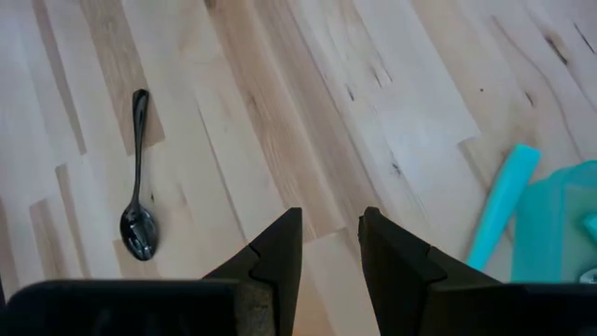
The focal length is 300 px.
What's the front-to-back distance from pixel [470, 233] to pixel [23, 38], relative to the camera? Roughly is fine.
Around 11 centimetres deeper.
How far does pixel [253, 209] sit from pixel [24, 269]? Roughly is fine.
Somewhere around 26 centimetres.
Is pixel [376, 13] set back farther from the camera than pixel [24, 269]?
No.
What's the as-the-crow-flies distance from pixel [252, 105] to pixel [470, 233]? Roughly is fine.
About 22 centimetres apart.
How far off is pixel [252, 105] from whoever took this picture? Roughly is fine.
Estimated at 29 centimetres.
